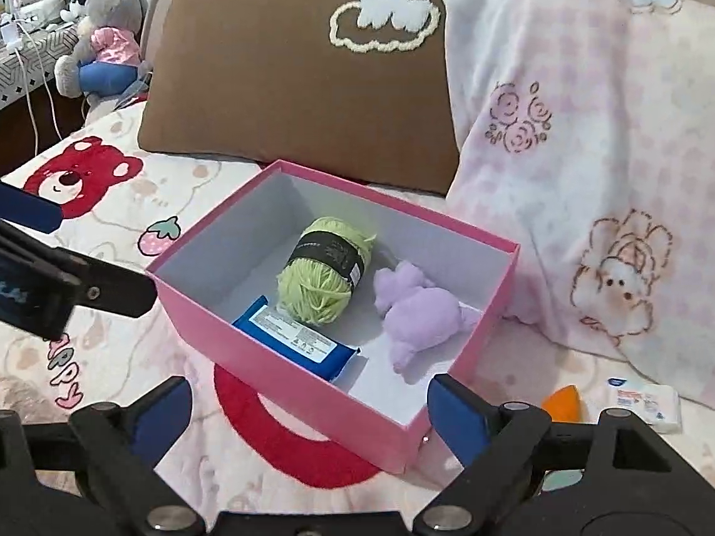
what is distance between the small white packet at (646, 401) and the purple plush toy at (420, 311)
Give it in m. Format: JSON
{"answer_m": 0.238}
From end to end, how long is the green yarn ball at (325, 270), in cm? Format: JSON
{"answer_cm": 11.4}
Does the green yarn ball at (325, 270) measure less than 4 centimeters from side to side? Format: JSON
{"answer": false}
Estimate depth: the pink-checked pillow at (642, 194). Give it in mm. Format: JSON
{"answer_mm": 337}
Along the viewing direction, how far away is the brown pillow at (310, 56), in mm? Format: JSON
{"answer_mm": 553}
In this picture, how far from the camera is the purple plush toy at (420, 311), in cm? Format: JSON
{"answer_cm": 42.5}
